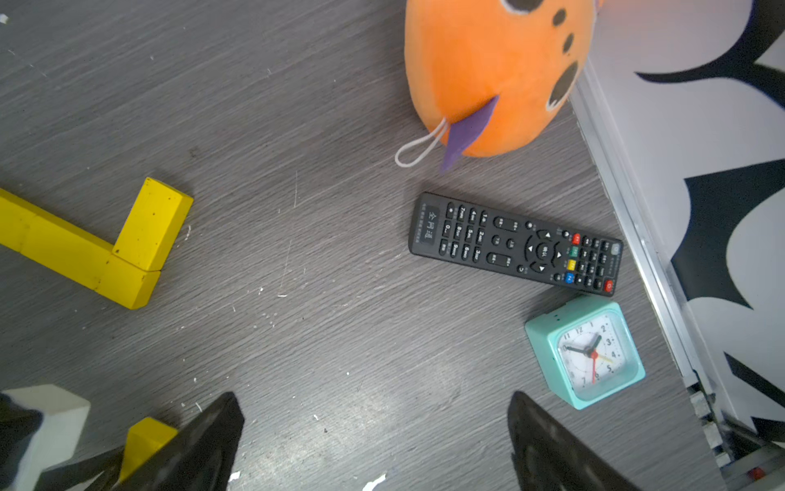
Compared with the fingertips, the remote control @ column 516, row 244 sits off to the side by 102 mm right.
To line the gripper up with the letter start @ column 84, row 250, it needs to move 226 mm left.
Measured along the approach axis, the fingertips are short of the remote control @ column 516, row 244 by 128 mm.
